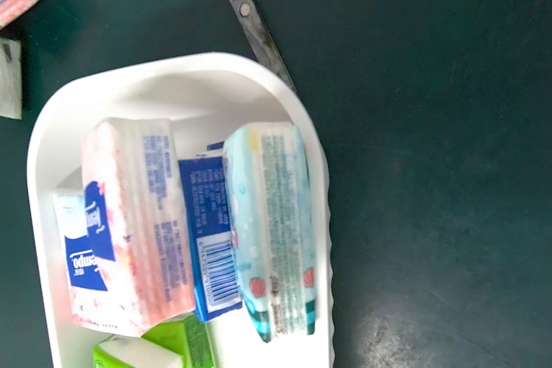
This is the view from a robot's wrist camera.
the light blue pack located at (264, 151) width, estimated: 0.030 metres
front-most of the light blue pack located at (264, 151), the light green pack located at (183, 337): The light blue pack
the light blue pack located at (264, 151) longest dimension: 0.074 metres
